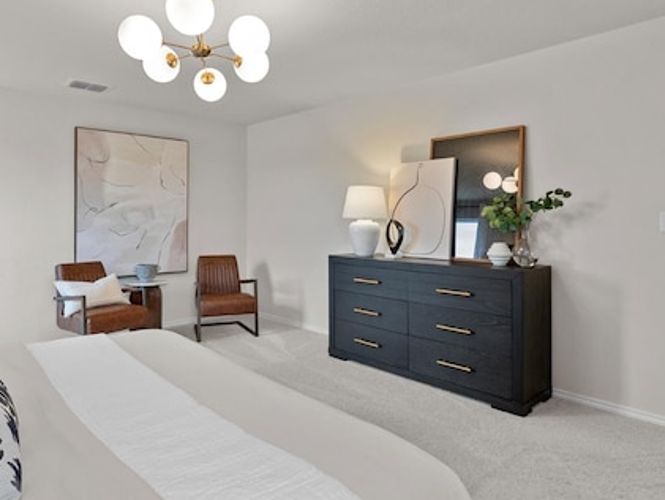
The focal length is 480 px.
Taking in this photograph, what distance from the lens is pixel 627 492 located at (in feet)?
7.64

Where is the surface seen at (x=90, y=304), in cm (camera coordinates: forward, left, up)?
(404, 208, -46)

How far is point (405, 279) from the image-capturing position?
382cm

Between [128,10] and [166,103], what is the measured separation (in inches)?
91.8

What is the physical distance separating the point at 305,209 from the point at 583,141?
2829mm

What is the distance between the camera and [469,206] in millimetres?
3883

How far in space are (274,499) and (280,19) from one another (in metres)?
2.59

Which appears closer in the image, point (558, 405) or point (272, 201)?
point (558, 405)

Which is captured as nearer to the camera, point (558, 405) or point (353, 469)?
point (353, 469)

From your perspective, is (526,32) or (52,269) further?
(52,269)

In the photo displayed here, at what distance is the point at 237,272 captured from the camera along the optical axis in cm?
538

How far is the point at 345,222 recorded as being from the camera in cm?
495

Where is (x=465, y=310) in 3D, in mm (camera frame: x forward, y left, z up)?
(3451, -910, -413)

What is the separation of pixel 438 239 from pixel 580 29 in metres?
1.77

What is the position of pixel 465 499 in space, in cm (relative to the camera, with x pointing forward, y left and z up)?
(137, -35, -66)

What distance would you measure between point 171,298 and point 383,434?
171 inches

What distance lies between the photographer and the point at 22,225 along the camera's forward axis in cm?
428

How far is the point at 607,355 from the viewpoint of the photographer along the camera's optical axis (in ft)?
10.9

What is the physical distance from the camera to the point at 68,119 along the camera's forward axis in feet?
14.8

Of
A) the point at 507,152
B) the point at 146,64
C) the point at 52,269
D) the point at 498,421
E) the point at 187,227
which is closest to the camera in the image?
the point at 146,64

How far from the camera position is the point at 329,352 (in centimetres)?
444

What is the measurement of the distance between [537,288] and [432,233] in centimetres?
100

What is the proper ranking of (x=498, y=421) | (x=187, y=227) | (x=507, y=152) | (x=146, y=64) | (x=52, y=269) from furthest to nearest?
(x=187, y=227), (x=52, y=269), (x=507, y=152), (x=498, y=421), (x=146, y=64)
